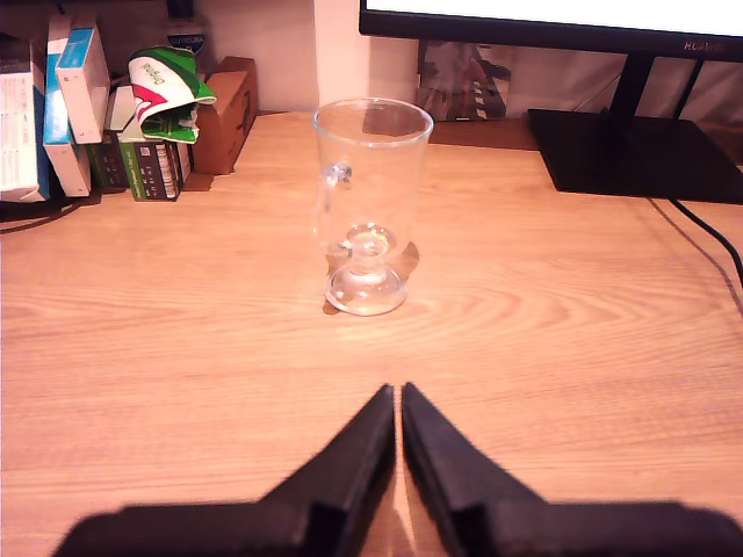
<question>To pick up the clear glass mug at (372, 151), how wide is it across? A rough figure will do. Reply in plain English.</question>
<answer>5 cm</answer>
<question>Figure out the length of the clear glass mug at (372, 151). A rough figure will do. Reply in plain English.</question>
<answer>Somewhere around 13 cm.</answer>
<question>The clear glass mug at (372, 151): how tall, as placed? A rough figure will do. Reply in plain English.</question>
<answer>Its top is 11 cm up.</answer>
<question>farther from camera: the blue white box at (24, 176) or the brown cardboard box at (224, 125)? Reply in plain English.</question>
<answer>The farther one is the brown cardboard box.</answer>
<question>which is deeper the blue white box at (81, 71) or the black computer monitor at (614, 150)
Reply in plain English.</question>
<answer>The black computer monitor lies farther out.</answer>
